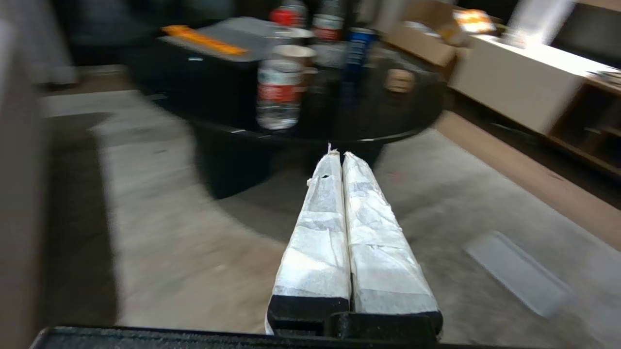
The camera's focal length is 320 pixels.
Depth to the round desk located at (x=388, y=121), please.
A) 50.5 centimeters
B) 34.6 centimeters
C) 107.3 centimeters
D) 73.6 centimeters
=> D
Which is closest to the camera between point (x=88, y=201) and point (x=83, y=61)?
A) point (x=83, y=61)
B) point (x=88, y=201)
=> B
is point (x=92, y=292) further away than 39 centimeters from cam
A) No
B) Yes
=> B
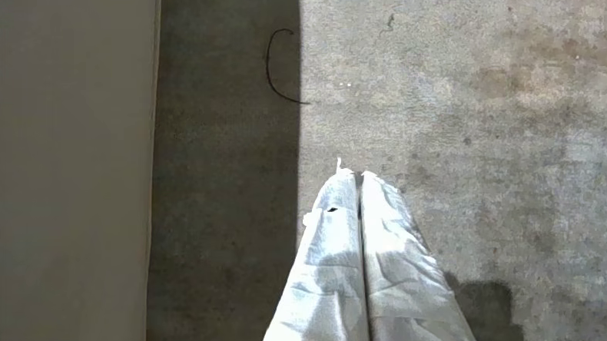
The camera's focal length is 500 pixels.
Depth to point (x=256, y=108), please.
A) 60.9 centimeters
B) 33.8 centimeters
=> A
is point (x=483, y=125) further away than 30 centimeters from cam
A) No
B) Yes
=> B
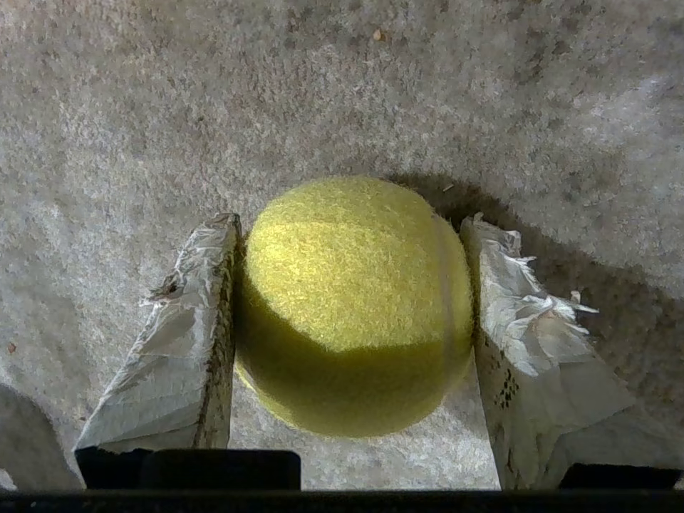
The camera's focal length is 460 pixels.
Depth to point (x=162, y=152), please.
A) 17.0 centimeters
B) 71.5 centimeters
C) 34.8 centimeters
=> A
is the tennis ball located at (x=353, y=306) further away than 4 centimeters from cam
A) No
B) Yes
=> B
